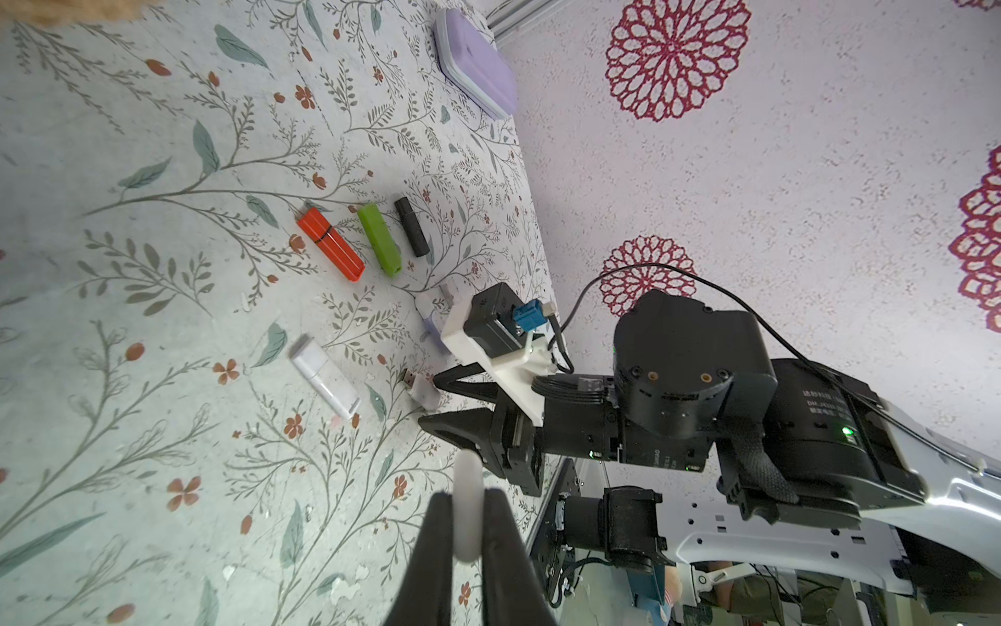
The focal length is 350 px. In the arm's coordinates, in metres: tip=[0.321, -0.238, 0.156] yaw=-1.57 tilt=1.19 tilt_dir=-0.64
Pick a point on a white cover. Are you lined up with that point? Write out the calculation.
White cover: pixel (468, 487)
Spot straight below the gripper: (225, 485)
Error right in the image ≈ -0.010 m (as if seen from straight overhead; perspective puts the point's pixel right of the landing spot)
Error up in the image ≈ 0.006 m
Image right, in the arm's axes = (cos(yaw), sin(yaw)) = (cos(-1.57), sin(-1.57)) = (0.001, -1.000)
Image up, in the arm's axes = (-sin(yaw), cos(yaw)) = (1.000, 0.001)
Move = error right × image right + error up × image up = -0.010 × (0.001, -1.000) + 0.006 × (1.000, 0.001) = (0.006, 0.010) m
Target = tip + move = (0.321, -0.238) + (0.006, 0.010) = (0.327, -0.228) m
Length of the move = √(0.006² + 0.010²) = 0.012 m
Lined up (within 0.02 m)? 0.012 < 0.02, so yes
